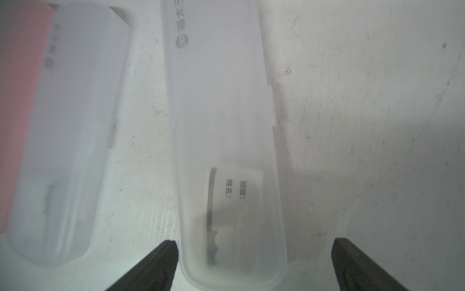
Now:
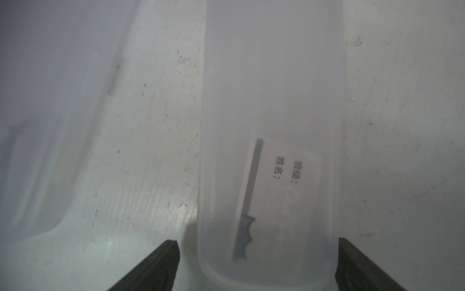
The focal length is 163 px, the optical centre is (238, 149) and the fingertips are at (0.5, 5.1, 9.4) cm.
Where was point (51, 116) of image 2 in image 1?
[73, 170]
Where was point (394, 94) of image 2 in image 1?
[324, 109]
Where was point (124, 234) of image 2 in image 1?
[131, 253]
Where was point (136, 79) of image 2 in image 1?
[127, 133]
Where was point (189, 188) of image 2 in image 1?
[172, 212]
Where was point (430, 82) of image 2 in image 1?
[355, 92]
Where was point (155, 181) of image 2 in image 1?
[148, 210]
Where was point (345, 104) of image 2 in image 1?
[284, 125]
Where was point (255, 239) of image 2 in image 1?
[220, 248]
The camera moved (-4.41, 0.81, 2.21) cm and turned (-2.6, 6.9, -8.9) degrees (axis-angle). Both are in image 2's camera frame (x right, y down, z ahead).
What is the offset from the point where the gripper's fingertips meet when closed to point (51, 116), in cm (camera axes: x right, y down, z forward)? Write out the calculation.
In image 1: (73, 170)
Lens distortion: small
Without the rotation = (73, 170) rotated by (2.6, -6.9, 8.9) degrees = (27, 134)
Parallax in x = 27 - 51 = -24 px
Pixels from centre = 27 - 238 = -211 px
Depth = (focal length * move right - pixels from centre * move ahead) / parallax = (163 * (-4.41) - (-211) * 2.21) / (-24) = (-718.83 - (-466.31)) / (-24) = -252.52 / (-24) = 10.5 cm
Right of the camera = (x - centre x) * depth / focal length = (51 - 238) * 10.5 / 163 = -12.0 cm
Down from the camera = (y - centre y) * depth / focal length = (116 - 149) * 10.5 / 163 = -2.1 cm
From the fingertips = (right, down, depth) - fingertips = (-12.0, -2.1, 10.5) - (0.5, 5.1, 9.4) = (-12.5, -7.2, 1.1) cm
If I closed now, would that point be between the fingertips? no
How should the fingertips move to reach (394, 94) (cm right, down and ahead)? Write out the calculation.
In image 1: (324, 109)
Lens distortion: small
Without the rotation = (324, 109) rotated by (2.6, -6.9, 8.9) degrees = (306, 115)
Parallax in x = 306 - 394 = -88 px
Pixels from centre = 306 - 238 = 68 px
Depth = (focal length * move right - pixels from centre * move ahead) / parallax = (163 * (-4.41) - 68 * 2.21) / (-88) = (-718.83 - 150.28) / (-88) = -869.11 / (-88) = 9.9 cm
Right of the camera: about 9.5 cm
Down from the camera: about -3.1 cm
From the fingertips = (right, down, depth) - fingertips = (9.5, -3.1, 9.9) - (0.5, 5.1, 9.4) = (9.0, -8.2, 0.5) cm
If I closed now, would that point be between the fingertips? no
